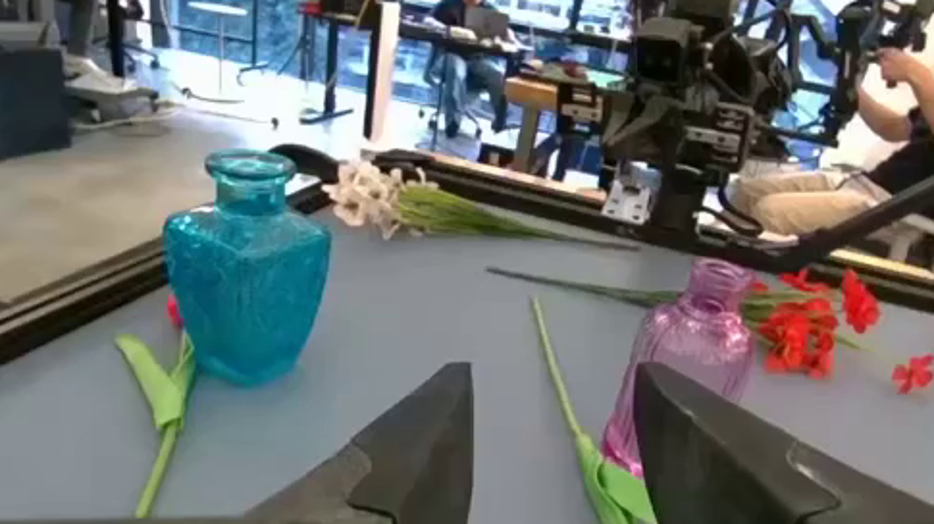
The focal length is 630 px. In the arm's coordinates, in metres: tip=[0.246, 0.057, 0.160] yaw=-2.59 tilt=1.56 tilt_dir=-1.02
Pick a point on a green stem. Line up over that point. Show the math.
Green stem: pixel (172, 426)
Going straight down, the gripper lands: below the picture
Error right in the picture ≈ -0.156 m
Error up in the picture ≈ 0.181 m
Picture right, in the arm's axes = (cos(yaw), sin(yaw)) = (cos(-2.59), sin(-2.59)) = (-0.852, -0.524)
Picture up, in the arm's axes = (-sin(yaw), cos(yaw)) = (0.524, -0.852)
Move = error right · picture right + error up · picture up = -0.156 · (-0.852, -0.524) + 0.181 · (0.524, -0.852) = (0.228, -0.072) m
Goal = tip + move = (0.246, 0.057) + (0.228, -0.072) = (0.474, -0.015) m
Length of the move = √(0.228² + (-0.072)²) = 0.239 m
Lined up to begin with (within 0.02 m)? 0.239 ≥ 0.02, so no
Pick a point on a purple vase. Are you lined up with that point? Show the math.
Purple vase: pixel (694, 338)
Going straight down, the gripper lands: below the picture
Error right in the picture ≈ 0.095 m
Error up in the picture ≈ 0.175 m
Picture right, in the arm's axes = (cos(yaw), sin(yaw)) = (cos(-2.59), sin(-2.59)) = (-0.852, -0.524)
Picture up, in the arm's axes = (-sin(yaw), cos(yaw)) = (0.524, -0.852)
Move = error right · picture right + error up · picture up = 0.095 · (-0.852, -0.524) + 0.175 · (0.524, -0.852) = (0.011, -0.199) m
Goal = tip + move = (0.246, 0.057) + (0.011, -0.199) = (0.257, -0.142) m
Length of the move = √(0.011² + (-0.199)²) = 0.199 m
Lined up (within 0.02 m)? 0.199 ≥ 0.02, so no
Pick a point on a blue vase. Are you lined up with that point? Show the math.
Blue vase: pixel (245, 247)
Going straight down, the gripper lands: below the picture
Error right in the picture ≈ -0.134 m
Error up in the picture ≈ 0.214 m
Picture right, in the arm's axes = (cos(yaw), sin(yaw)) = (cos(-2.59), sin(-2.59)) = (-0.852, -0.524)
Picture up, in the arm's axes = (-sin(yaw), cos(yaw)) = (0.524, -0.852)
Move = error right · picture right + error up · picture up = -0.134 · (-0.852, -0.524) + 0.214 · (0.524, -0.852) = (0.226, -0.112) m
Goal = tip + move = (0.246, 0.057) + (0.226, -0.112) = (0.472, -0.055) m
Length of the move = √(0.226² + (-0.112)²) = 0.252 m
Lined up (within 0.02 m)? 0.252 ≥ 0.02, so no
